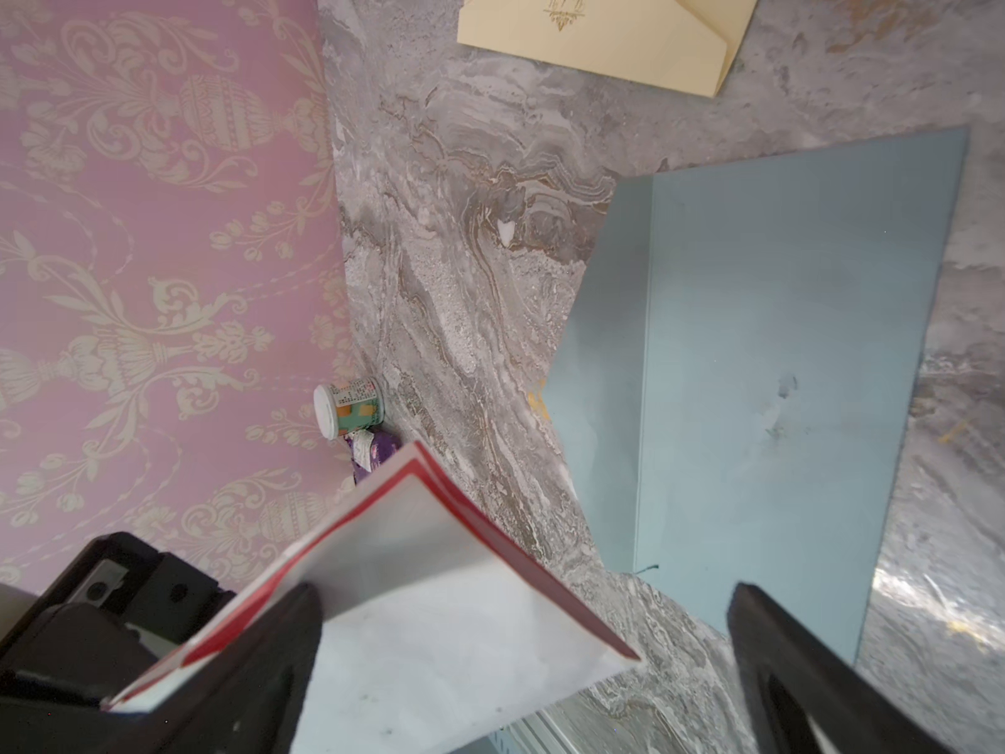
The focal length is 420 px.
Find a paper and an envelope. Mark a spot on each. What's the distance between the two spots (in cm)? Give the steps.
Paper: pixel (730, 383), depth ≈ 20.3 cm
Envelope: pixel (659, 43), depth ≈ 19.8 cm
Difference across the image ≈ 15.3 cm
Depth difference = 20.3 - 19.8 = 0.5 cm
Total distance = √(difference across the image² + depth difference²) = √(15.3² + 0.5²) = 15.3 cm
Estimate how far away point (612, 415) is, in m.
0.26
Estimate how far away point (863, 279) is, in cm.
15.7
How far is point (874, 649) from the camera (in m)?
0.17
